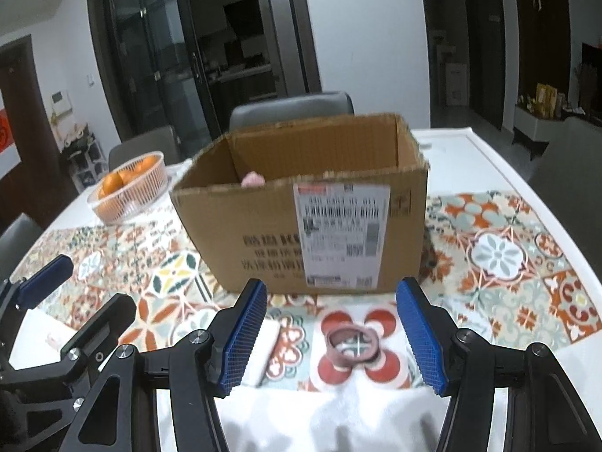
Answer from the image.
Prompt: gripper aperture needed for the white paper at (342, 220)? No need to be exact.
Response: Somewhere near 7 cm.

Prompt: Give the depth of the white paper at (342, 220) relative to the camera. No need to be exact.
Response: The depth is 22 cm.

Prompt: From the camera, how far is the cardboard box at (247, 233)? No need to be exact.
Response: I'd say 24 cm.

